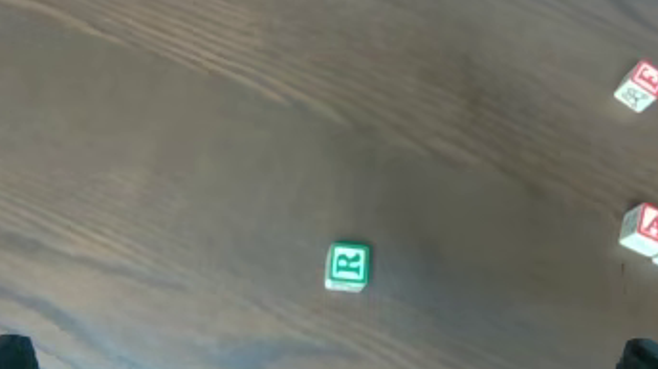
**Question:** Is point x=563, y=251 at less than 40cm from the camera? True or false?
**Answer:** false

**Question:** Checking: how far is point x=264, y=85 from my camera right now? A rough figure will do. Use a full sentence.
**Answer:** The depth of point x=264, y=85 is 56cm.

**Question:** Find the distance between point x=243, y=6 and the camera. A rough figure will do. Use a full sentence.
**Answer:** From where the picture was taken, point x=243, y=6 is about 59cm away.

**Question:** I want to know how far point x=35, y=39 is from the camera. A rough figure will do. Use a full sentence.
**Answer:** The camera is separated from point x=35, y=39 by 55cm.

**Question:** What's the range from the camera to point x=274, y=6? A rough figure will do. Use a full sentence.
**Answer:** From the look of it, point x=274, y=6 is 59cm from the camera.

